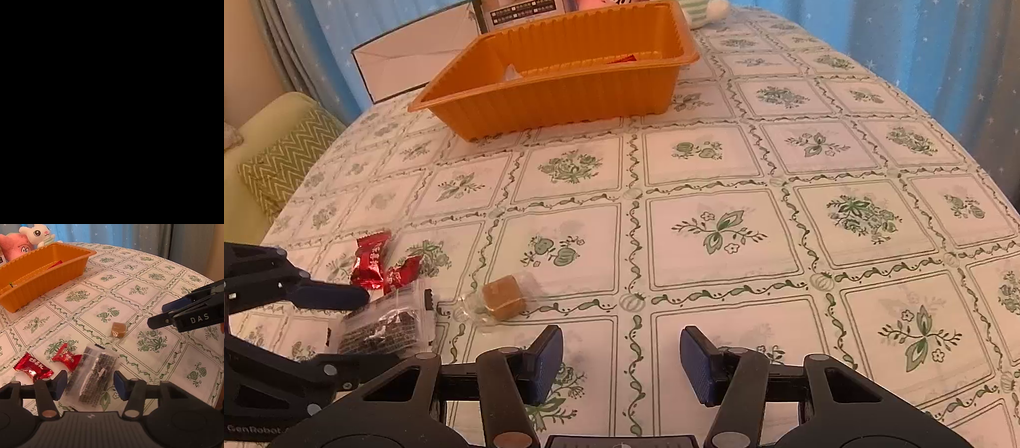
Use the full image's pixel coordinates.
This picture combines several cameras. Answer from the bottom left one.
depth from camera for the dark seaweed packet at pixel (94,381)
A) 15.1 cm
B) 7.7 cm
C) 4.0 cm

A

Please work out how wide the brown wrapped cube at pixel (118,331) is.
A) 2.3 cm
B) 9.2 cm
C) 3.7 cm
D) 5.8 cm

A

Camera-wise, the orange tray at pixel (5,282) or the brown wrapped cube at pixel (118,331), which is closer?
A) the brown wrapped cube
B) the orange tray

A

